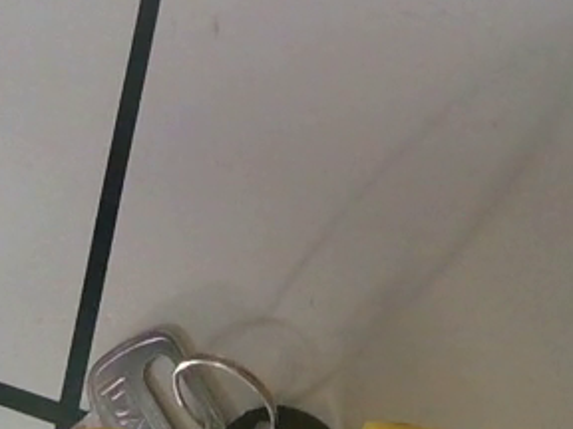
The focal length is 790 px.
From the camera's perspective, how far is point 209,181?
0.129m

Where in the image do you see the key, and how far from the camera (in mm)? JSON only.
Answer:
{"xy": [142, 412], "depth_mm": 130}

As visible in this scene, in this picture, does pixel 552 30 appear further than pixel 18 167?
No

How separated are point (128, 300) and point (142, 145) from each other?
26mm

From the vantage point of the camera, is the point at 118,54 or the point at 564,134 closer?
the point at 564,134

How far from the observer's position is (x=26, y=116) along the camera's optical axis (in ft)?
0.458

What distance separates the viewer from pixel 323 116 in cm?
12.4

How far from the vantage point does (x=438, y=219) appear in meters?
0.119

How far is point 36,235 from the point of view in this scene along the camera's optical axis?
13.8 cm

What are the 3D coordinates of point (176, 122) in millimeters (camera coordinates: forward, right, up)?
(131, -19, 16)

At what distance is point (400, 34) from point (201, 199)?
0.041 metres

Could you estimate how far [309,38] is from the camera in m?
0.125

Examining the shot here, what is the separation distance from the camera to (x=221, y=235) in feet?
0.420

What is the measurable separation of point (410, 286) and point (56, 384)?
0.208ft

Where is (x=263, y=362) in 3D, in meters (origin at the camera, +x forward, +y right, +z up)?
(0.125, -0.004, -0.023)

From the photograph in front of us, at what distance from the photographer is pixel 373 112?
0.400 feet
